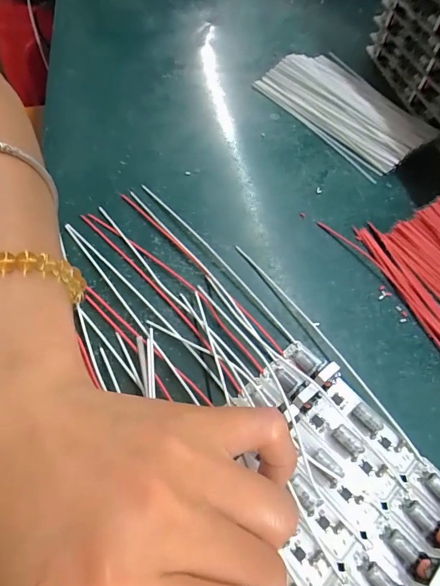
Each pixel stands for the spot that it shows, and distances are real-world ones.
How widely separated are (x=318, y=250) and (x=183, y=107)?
0.16 m

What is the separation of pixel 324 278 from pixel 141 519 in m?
0.16

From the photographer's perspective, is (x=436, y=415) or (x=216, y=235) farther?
(x=216, y=235)

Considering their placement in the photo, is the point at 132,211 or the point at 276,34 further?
the point at 276,34

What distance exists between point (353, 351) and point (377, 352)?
0.01 meters

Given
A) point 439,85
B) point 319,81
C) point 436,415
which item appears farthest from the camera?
point 319,81

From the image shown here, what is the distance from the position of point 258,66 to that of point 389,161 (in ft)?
0.47

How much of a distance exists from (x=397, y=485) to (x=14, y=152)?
0.24 metres

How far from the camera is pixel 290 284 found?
0.21m

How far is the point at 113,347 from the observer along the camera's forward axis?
0.621 feet

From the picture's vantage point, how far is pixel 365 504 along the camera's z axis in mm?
157

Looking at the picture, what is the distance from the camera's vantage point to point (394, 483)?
6.34 inches

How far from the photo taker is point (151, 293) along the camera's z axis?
206mm

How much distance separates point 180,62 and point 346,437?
0.31m

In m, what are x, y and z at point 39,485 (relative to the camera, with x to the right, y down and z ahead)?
(-0.050, 0.053, 0.106)

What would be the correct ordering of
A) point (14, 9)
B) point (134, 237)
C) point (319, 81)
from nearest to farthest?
point (134, 237)
point (319, 81)
point (14, 9)

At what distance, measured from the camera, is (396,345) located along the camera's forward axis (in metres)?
0.20

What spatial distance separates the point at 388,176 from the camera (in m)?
0.25

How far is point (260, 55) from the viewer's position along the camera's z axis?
1.034 ft

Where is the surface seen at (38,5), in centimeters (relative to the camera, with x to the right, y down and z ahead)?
(-36.8, -58.5, 74.5)

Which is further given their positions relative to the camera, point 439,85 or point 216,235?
point 439,85

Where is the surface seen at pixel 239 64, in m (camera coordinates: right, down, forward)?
(0.017, -0.196, 0.311)

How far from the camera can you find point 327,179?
25.3 centimetres
